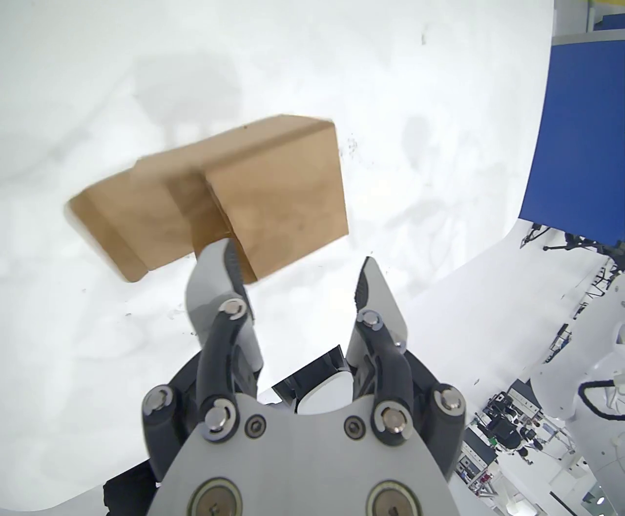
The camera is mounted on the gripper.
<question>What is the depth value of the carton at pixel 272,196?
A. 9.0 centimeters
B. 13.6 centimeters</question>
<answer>B.</answer>
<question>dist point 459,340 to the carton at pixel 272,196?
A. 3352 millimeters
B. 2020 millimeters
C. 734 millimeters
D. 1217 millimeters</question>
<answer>A.</answer>
